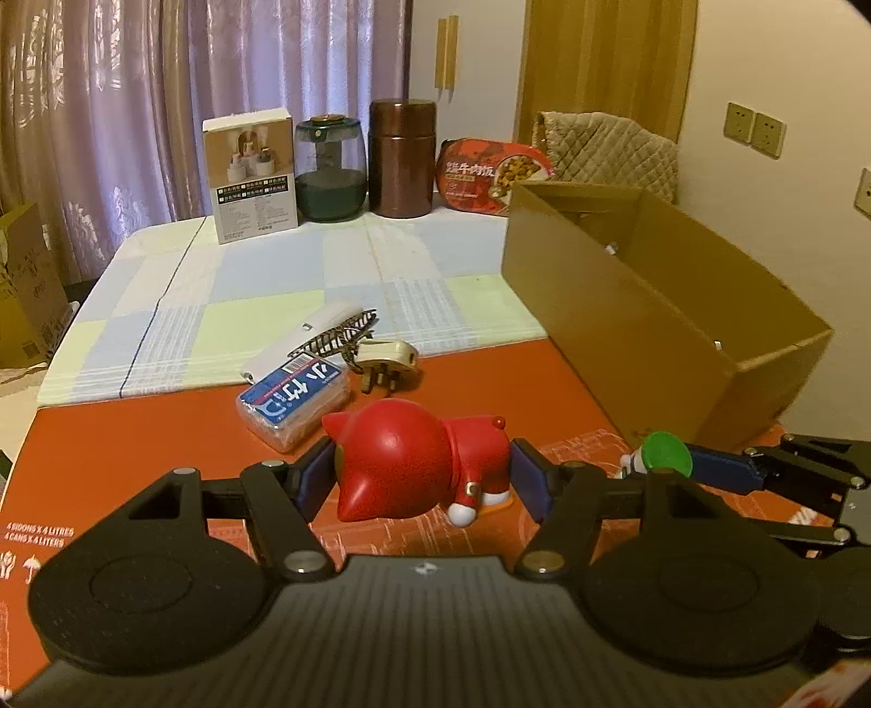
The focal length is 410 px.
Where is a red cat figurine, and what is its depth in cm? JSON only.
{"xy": [403, 461], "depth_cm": 12.5}
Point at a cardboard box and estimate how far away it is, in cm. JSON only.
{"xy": [685, 337], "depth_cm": 23.5}
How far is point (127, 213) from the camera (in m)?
1.217
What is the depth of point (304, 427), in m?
0.300
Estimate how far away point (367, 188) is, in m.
0.650
